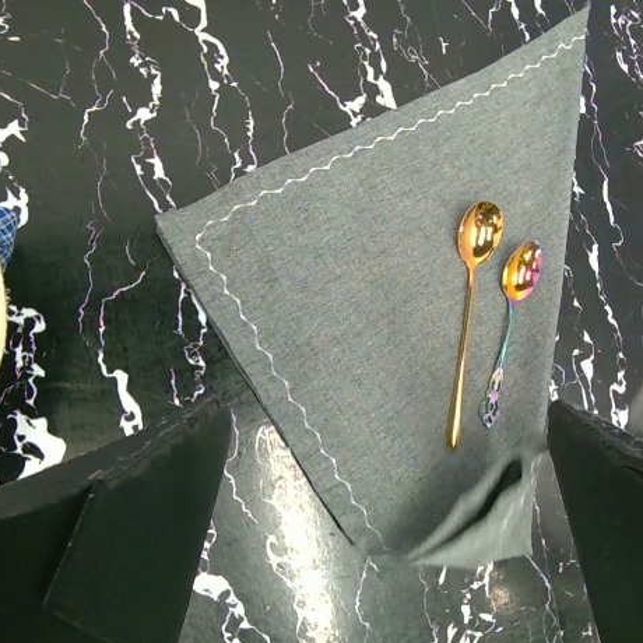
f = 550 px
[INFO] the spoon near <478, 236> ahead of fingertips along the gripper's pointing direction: 11in
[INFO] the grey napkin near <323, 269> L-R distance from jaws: left: 2in
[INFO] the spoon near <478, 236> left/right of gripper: right
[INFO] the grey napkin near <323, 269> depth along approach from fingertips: 9in
